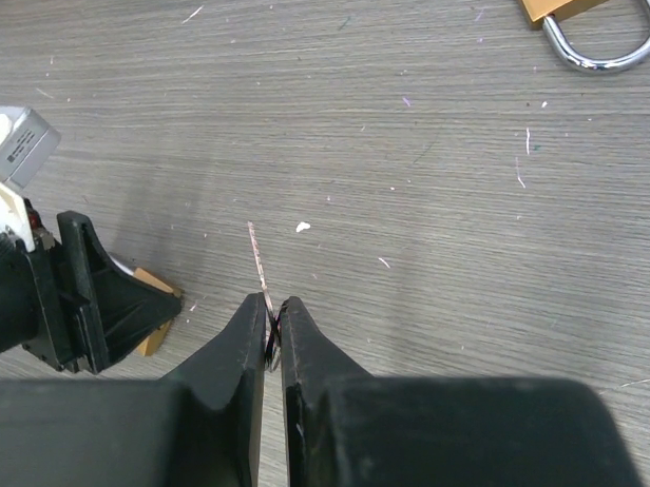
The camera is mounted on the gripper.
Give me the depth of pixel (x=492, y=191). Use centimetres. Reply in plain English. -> 29.2cm, roughly.
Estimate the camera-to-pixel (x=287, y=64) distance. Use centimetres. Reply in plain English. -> Somewhere near 36.4cm.
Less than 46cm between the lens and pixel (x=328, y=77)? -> Yes.
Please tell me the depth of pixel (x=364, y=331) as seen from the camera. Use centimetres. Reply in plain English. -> 29.8cm or so.
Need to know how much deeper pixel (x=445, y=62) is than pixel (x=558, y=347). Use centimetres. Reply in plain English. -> It's 5.8cm farther away.
